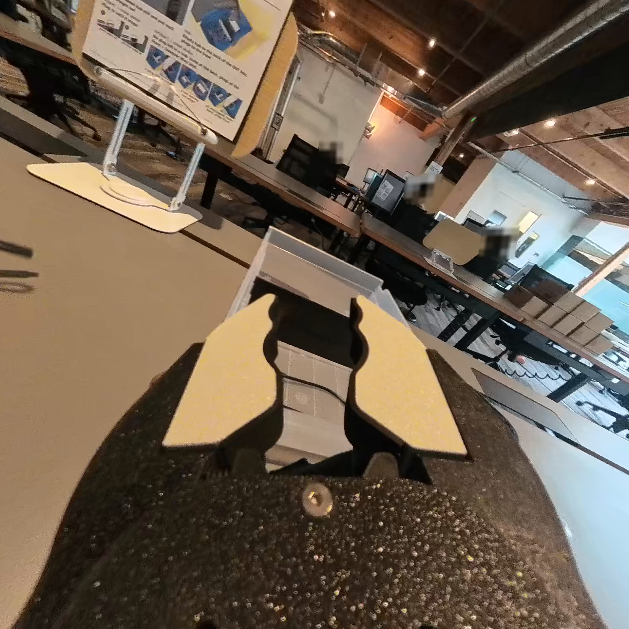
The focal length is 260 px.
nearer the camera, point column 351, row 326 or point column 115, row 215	point column 351, row 326
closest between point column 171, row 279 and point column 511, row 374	point column 171, row 279
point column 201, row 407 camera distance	7.1 centimetres
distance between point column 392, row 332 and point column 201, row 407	7.1 centimetres
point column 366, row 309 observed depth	11.6 centimetres
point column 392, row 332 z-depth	10.2 centimetres
